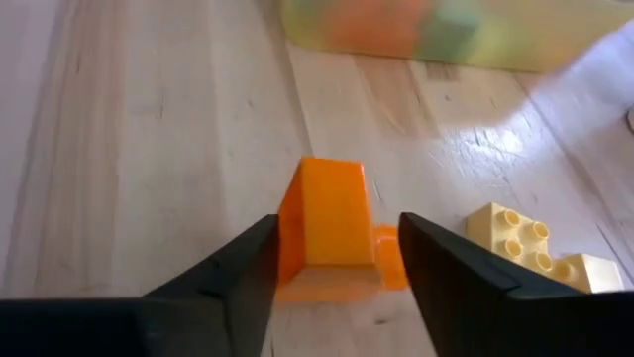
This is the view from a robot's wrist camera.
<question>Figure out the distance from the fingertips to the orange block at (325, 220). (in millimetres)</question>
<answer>~27 mm</answer>
